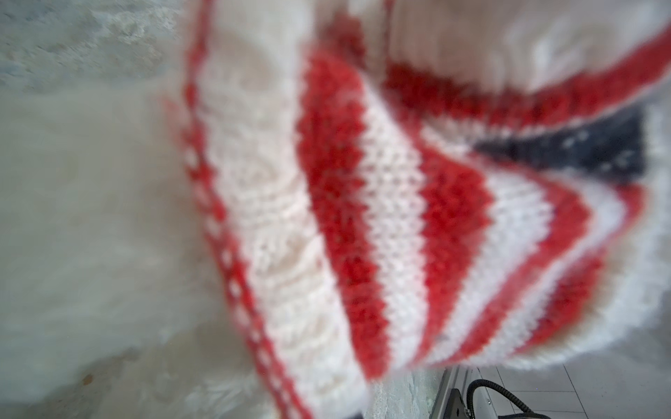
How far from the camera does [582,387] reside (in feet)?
1.626

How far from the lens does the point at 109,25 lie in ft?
0.583

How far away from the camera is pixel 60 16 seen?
6.09 inches

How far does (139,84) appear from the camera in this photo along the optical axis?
17.8cm

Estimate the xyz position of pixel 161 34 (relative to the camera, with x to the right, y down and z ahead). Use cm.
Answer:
(-14.6, -16.0, 21.1)

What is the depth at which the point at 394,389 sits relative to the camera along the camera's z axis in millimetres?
290

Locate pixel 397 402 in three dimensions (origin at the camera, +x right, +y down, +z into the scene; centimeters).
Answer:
(9.0, 20.5, 28.6)

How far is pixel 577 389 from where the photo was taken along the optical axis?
1.636ft

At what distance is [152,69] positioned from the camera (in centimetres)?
19.2

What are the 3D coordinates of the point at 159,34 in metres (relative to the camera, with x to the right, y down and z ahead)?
(-0.146, -0.158, 0.209)

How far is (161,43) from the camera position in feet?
0.682

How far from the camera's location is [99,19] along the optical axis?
0.174m
